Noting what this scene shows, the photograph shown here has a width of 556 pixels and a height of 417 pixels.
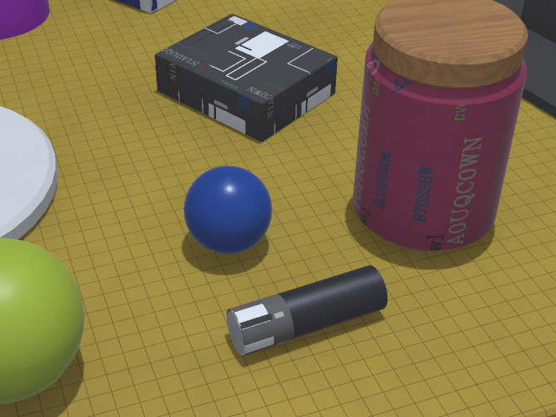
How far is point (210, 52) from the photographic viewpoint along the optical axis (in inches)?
21.87

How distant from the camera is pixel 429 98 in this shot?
0.400m

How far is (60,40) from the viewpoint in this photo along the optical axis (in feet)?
2.033

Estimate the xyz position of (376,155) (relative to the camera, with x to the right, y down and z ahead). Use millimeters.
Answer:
(46, -25, 434)

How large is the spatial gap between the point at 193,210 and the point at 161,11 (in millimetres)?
266

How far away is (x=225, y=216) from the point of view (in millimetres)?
427

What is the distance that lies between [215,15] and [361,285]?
305 mm

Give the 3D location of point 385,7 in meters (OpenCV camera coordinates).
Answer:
(0.049, -0.092, 0.425)

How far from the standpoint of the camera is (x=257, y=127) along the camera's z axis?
0.525 m

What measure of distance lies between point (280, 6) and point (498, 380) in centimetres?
35.6

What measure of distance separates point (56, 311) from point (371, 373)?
0.445 ft

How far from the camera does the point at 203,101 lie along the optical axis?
1.790 feet

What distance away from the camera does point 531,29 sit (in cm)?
61.8

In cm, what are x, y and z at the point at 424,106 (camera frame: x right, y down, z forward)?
(6.3, -4.4, 40.2)

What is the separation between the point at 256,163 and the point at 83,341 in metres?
0.154

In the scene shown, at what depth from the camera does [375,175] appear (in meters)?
0.442

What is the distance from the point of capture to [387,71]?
412 millimetres
